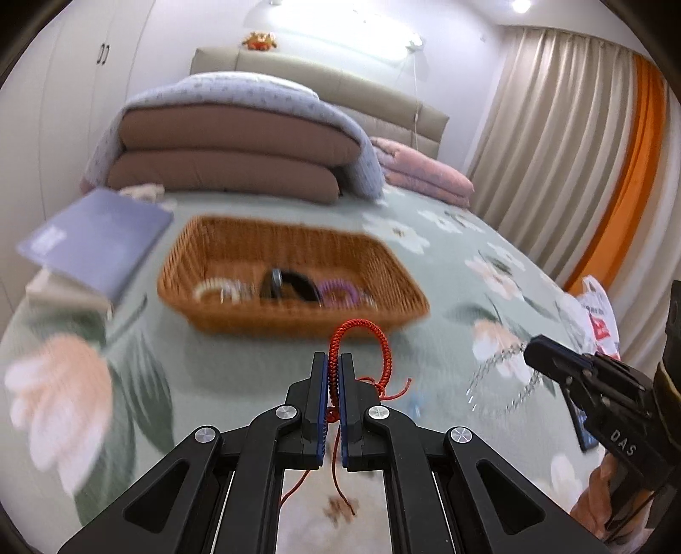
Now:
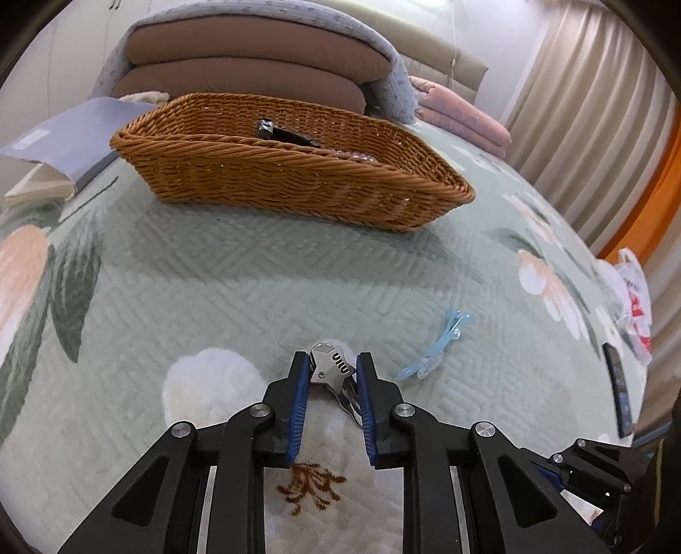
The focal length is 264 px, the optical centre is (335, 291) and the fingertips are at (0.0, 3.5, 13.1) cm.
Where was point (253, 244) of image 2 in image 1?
[279, 368]
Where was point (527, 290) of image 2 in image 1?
[479, 359]
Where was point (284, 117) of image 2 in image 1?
[279, 240]
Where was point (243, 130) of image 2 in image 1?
[246, 254]
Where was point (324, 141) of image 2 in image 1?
[311, 257]
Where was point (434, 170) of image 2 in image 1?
[399, 285]
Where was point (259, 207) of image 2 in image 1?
[274, 335]
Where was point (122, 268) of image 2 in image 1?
[188, 391]
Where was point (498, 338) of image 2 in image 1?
[451, 406]
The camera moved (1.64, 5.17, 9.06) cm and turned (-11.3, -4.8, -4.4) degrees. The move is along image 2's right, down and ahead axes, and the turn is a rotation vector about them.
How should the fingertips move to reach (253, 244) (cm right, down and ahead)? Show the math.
Same point in image 1: (279, 368)
Lens distortion: too large to triangulate
Depth ≈ 16.5 cm
Right of the camera ≈ -5.4 cm
Down from the camera ≈ -3.1 cm
Offset = (right, down, depth) - fingertips = (-5.4, -3.1, 16.5) - (0.0, 3.5, 13.1) = (-5.4, -6.6, 3.4) cm
Between the fingers? no
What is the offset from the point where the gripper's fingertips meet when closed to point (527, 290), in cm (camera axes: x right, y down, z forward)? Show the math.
Same point in image 1: (479, 359)
Lens distortion: too large to triangulate
Depth ≈ 24.1 cm
Right of the camera ≈ 21.8 cm
Down from the camera ≈ -0.2 cm
Offset = (right, down, depth) - fingertips = (21.8, -0.2, 24.1) - (0.0, 3.5, 13.1) = (21.8, -3.7, 11.0) cm
Between the fingers? no
